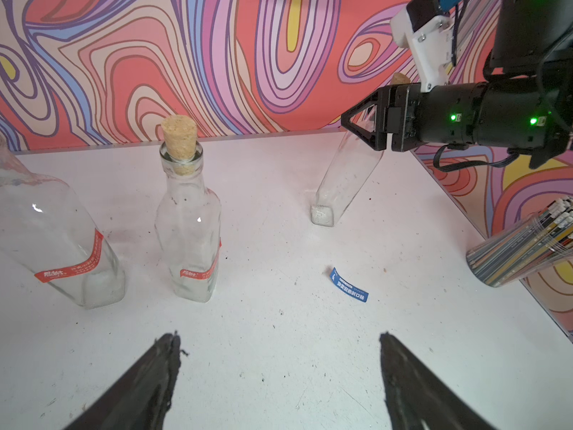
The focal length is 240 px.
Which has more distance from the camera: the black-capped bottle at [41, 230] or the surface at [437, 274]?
the surface at [437, 274]
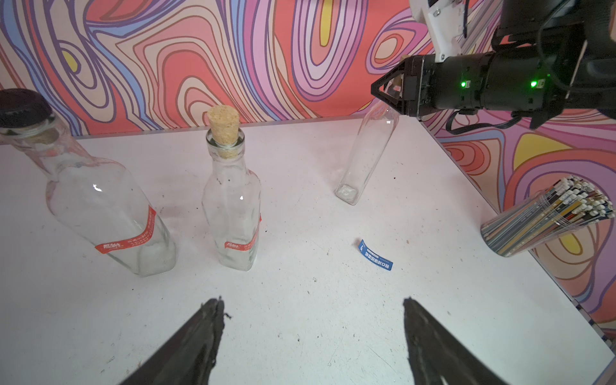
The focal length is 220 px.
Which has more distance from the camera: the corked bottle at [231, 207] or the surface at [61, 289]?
the surface at [61, 289]
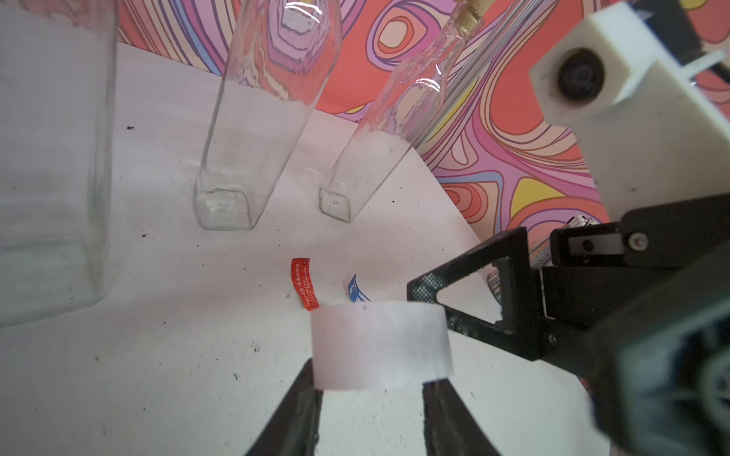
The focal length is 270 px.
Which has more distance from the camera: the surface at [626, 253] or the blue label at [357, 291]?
the blue label at [357, 291]
